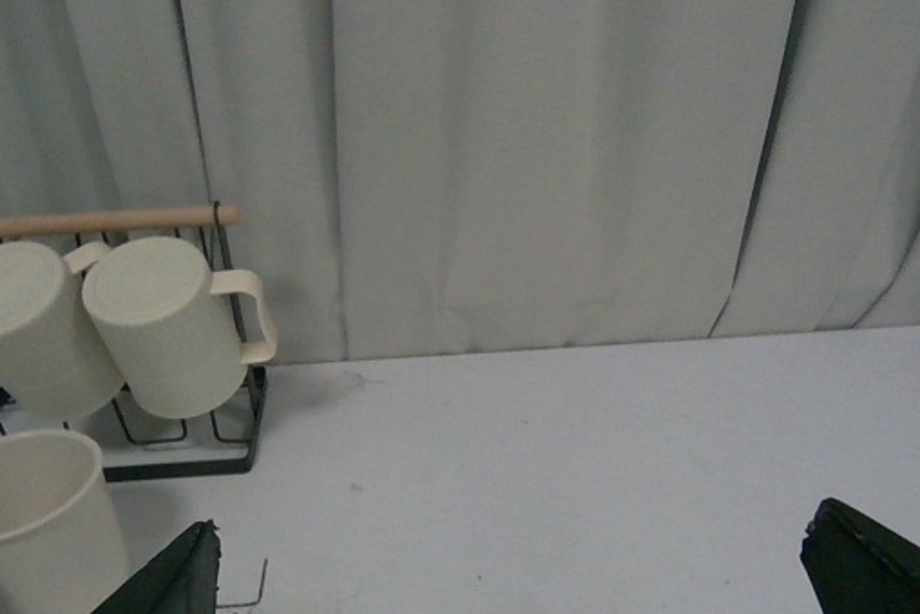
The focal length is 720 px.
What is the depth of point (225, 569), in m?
0.45
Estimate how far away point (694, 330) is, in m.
0.67
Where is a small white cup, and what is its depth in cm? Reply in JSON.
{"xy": [11, 301], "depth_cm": 42.3}
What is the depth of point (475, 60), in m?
0.50
